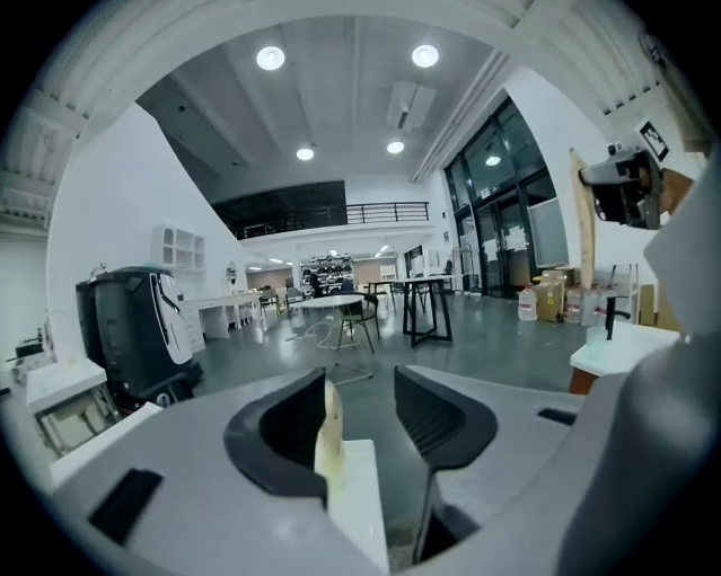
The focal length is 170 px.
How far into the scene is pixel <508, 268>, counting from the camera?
11.2 ft
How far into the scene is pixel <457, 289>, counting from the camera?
17.4 ft
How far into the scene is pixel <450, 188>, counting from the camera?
16.7 ft
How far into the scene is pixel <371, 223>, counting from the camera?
19.9 ft
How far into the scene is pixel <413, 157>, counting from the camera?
18.5 ft
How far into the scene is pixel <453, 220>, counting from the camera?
17.1 ft
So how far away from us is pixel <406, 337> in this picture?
7.0 ft
